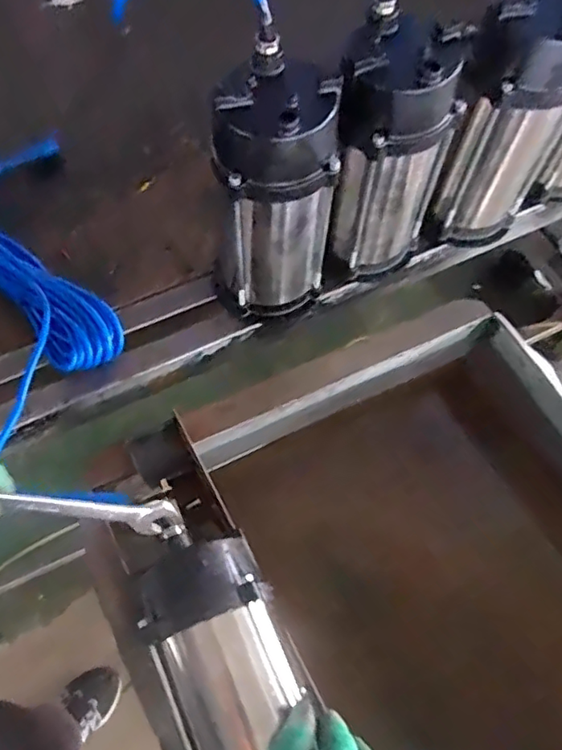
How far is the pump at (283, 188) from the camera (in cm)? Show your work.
Edges: (272, 26), (265, 315)
Actual span: about 31.5 cm
Span in pixels = sqrt((272 - 265)^2 + (315 - 26)^2) = 289 px
Focal length: about 590 px
Depth = focal length * actual span / span in pixels = 590 * 31.5 / 289 = 64.3 cm
